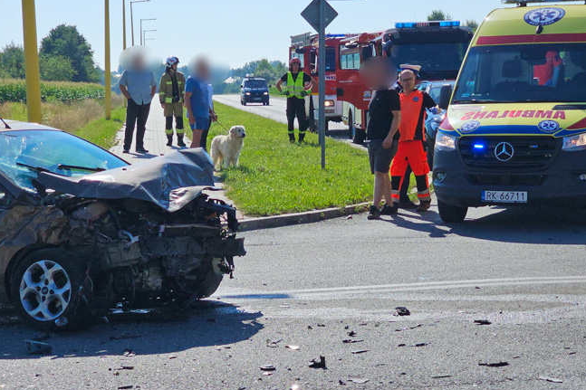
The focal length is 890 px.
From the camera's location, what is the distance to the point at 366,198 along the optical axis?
43.0ft

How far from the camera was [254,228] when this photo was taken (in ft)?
36.9

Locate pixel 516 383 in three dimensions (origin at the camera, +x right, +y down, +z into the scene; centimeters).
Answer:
(120, 101, 477)

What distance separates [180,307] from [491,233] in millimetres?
4868

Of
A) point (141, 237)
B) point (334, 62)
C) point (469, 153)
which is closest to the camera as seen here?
point (141, 237)

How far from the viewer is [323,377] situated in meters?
4.96

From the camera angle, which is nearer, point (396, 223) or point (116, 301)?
point (116, 301)

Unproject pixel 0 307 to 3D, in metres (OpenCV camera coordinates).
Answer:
(-2.28, 0.87, 7.02)

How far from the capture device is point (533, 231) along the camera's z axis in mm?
10301

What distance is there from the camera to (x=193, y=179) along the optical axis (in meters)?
6.76

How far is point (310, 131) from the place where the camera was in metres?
28.9

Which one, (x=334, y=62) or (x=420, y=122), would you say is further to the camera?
(x=334, y=62)

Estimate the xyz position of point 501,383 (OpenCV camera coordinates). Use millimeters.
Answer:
(1117, 1010, 4773)

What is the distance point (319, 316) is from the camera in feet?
21.1

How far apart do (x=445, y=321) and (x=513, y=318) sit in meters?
0.49

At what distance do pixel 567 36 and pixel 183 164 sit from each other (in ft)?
20.4

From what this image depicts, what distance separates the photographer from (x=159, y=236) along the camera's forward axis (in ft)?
20.2

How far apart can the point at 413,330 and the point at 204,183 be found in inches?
78.4

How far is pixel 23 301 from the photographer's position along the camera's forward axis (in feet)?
20.2

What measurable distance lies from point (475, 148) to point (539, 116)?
0.81 m

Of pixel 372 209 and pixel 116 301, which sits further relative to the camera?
pixel 372 209

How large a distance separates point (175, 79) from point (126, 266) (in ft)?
43.7

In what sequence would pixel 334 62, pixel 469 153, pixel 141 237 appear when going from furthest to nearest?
1. pixel 334 62
2. pixel 469 153
3. pixel 141 237
